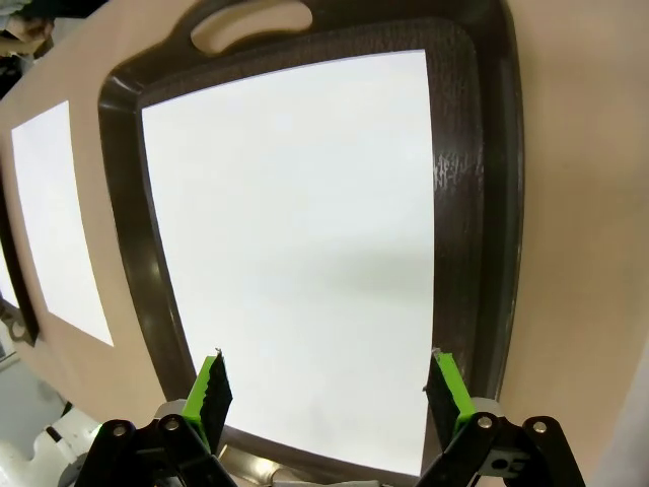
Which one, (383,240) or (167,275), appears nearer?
(383,240)

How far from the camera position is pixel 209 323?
0.945ft

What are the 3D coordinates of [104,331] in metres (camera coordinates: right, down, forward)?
(-0.276, 0.095, 0.389)

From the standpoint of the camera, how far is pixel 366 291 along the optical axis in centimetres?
21.9

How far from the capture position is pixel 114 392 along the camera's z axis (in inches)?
17.53

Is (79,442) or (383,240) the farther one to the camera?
(79,442)

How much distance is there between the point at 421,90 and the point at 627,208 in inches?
5.03

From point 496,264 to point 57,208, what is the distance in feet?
1.502

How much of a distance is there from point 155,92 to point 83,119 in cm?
12.7

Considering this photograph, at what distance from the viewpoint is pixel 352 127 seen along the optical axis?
0.623 ft

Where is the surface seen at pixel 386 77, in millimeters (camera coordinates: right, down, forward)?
(31, -92, 173)

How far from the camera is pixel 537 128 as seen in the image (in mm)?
156

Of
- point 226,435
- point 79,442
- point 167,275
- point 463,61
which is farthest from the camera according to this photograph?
point 79,442

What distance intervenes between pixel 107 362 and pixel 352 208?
41.4 centimetres

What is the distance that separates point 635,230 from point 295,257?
20.6 centimetres

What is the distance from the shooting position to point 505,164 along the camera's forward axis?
0.508 feet

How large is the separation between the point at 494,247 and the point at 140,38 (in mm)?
296

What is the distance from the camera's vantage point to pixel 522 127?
0.134 meters

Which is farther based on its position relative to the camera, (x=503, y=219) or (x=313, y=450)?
(x=313, y=450)

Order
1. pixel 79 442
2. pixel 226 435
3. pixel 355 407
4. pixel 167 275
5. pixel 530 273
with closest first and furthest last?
pixel 530 273 < pixel 355 407 < pixel 167 275 < pixel 226 435 < pixel 79 442

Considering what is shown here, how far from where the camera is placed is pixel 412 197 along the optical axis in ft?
0.623

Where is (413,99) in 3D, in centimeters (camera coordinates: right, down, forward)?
(4.4, -7.9, 17.2)

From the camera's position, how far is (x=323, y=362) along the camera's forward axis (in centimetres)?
25.2
